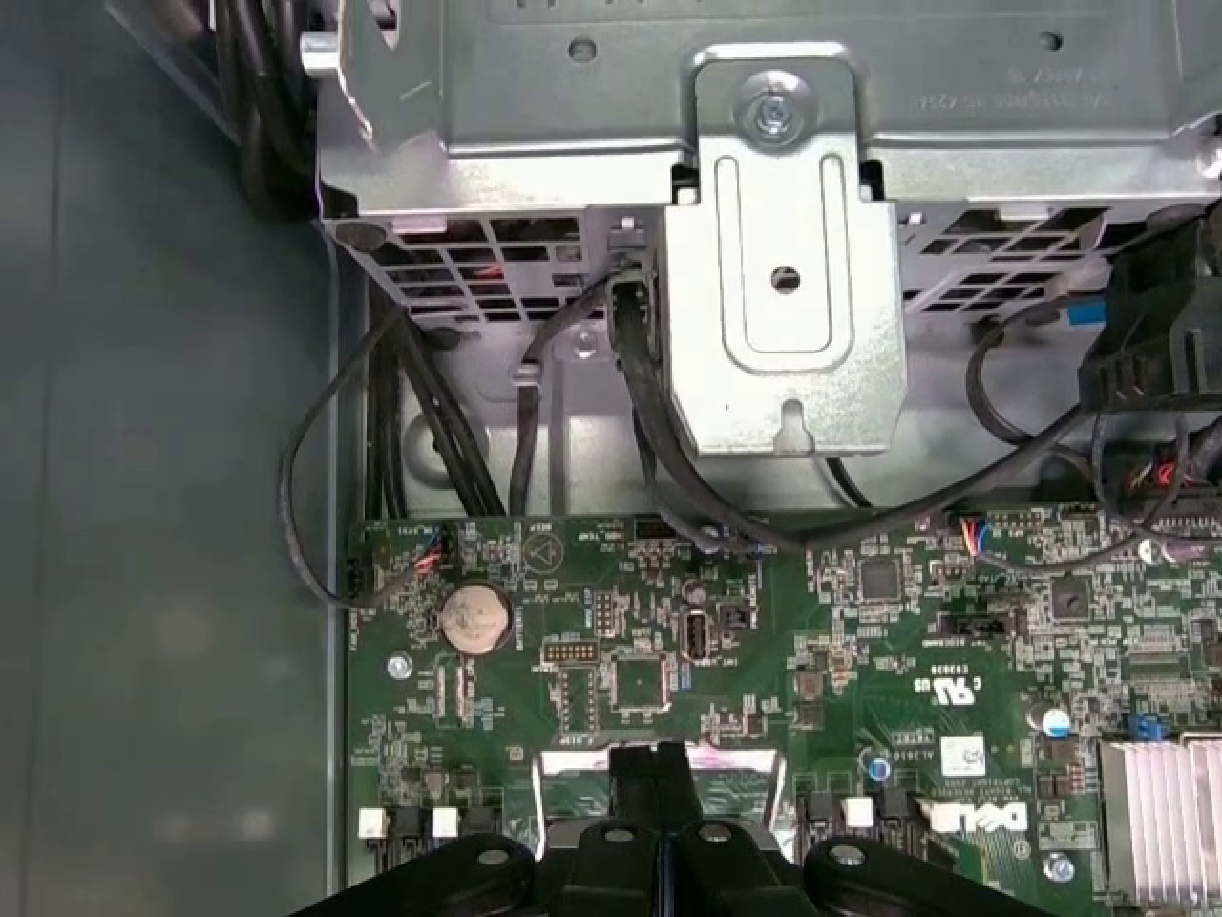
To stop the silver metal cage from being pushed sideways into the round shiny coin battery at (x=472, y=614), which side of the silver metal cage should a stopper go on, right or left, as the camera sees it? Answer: left
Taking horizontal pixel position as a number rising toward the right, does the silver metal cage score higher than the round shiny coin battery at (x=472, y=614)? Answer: yes
